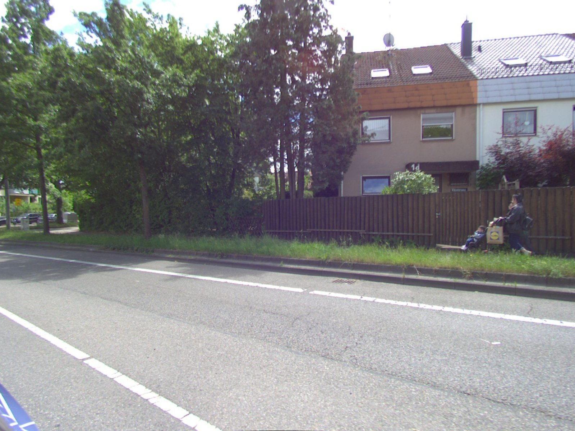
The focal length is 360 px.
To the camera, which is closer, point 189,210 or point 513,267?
point 513,267

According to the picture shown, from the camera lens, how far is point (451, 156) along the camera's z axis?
1628 cm

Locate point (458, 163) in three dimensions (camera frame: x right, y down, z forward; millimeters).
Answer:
(7103, -2091, 15060)

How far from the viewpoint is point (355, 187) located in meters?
17.1

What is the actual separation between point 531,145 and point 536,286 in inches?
462

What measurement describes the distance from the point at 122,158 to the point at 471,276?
42.9 feet

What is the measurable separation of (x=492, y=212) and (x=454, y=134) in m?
7.26

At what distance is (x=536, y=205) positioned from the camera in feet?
31.0

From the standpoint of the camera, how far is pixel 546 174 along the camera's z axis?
12.6 metres

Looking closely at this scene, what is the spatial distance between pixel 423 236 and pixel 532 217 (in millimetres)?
3293

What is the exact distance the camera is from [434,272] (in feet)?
25.1

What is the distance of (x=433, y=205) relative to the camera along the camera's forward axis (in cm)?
1111

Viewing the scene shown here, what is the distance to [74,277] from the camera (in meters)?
9.37

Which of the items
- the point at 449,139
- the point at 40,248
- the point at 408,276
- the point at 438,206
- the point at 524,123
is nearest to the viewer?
the point at 408,276

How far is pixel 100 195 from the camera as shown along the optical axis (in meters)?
27.2

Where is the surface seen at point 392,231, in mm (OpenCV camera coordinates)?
(3473, 506, 11950)

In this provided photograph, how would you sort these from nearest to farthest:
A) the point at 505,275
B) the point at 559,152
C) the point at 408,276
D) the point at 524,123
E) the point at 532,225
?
the point at 505,275 < the point at 408,276 < the point at 532,225 < the point at 559,152 < the point at 524,123

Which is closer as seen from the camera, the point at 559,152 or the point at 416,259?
the point at 416,259

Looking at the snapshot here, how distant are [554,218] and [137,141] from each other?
1371 cm

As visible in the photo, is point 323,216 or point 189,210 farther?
point 189,210

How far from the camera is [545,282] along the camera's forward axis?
6.60m

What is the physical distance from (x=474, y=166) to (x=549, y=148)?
98.9 inches

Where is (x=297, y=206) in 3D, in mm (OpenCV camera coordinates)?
(390, -341, 14276)
